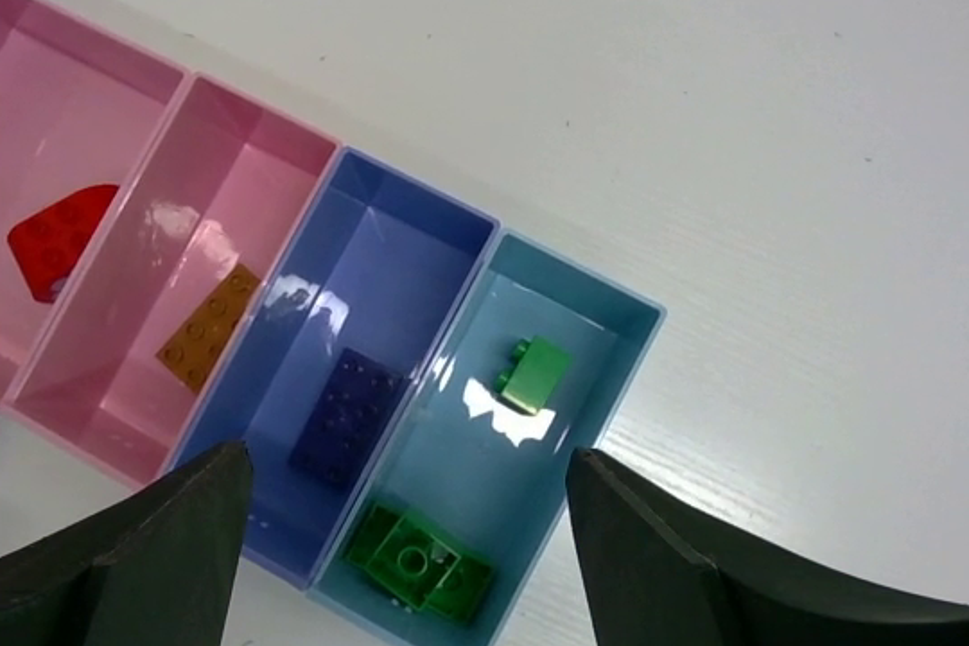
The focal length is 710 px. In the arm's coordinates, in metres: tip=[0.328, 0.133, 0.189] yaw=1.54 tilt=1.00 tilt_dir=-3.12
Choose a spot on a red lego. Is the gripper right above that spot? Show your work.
Red lego: at (51, 241)
Going straight down, the gripper lands at: (440, 461)
Error right in the picture ≈ -0.181 m
Error up in the picture ≈ 0.102 m
Picture right, in the arm's axes = (cos(yaw), sin(yaw)) = (cos(1.54), sin(1.54)) = (0.031, 1.000)
Picture up, in the arm's axes = (-sin(yaw), cos(yaw)) = (-1.000, 0.031)
Move = error right * picture right + error up * picture up = -0.181 * (0.031, 1.000) + 0.102 * (-1.000, 0.031) = (-0.108, -0.178) m
New position = tip + move = (0.328, 0.133) + (-0.108, -0.178) = (0.220, -0.045) m
Length of the move = sqrt((-0.108)^2 + (-0.178)^2) = 0.208 m
Lined up (within 0.02 m)? 0.208 >= 0.02, so no
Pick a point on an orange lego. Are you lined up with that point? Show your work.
Orange lego: at (191, 354)
Going straight down, the gripper lands at: (440, 461)
Error right in the picture ≈ -0.123 m
Error up in the picture ≈ 0.052 m
Picture right, in the arm's axes = (cos(yaw), sin(yaw)) = (cos(1.54), sin(1.54)) = (0.031, 1.000)
Picture up, in the arm's axes = (-sin(yaw), cos(yaw)) = (-1.000, 0.031)
Move = error right * picture right + error up * picture up = -0.123 * (0.031, 1.000) + 0.052 * (-1.000, 0.031) = (-0.056, -0.121) m
New position = tip + move = (0.328, 0.133) + (-0.056, -0.121) = (0.272, 0.012) m
Length of the move = sqrt((-0.056)^2 + (-0.121)^2) = 0.133 m
Lined up (within 0.02 m)? 0.133 >= 0.02, so no
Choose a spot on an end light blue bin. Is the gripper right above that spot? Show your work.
End light blue bin: at (481, 465)
Going straight down, the gripper lands at: (440, 461)
Error right in the picture ≈ 0.020 m
Error up in the picture ≈ -0.002 m
Picture right, in the arm's axes = (cos(yaw), sin(yaw)) = (cos(1.54), sin(1.54)) = (0.031, 1.000)
Picture up, in the arm's axes = (-sin(yaw), cos(yaw)) = (-1.000, 0.031)
Move = error right * picture right + error up * picture up = 0.020 * (0.031, 1.000) + (-0.002) * (-1.000, 0.031) = (0.003, 0.020) m
New position = tip + move = (0.328, 0.133) + (0.003, 0.020) = (0.331, 0.153) m
Length of the move = sqrt(0.003^2 + 0.020^2) = 0.02022 m
Lined up (within 0.02 m)? 0.02022 >= 0.02, so no
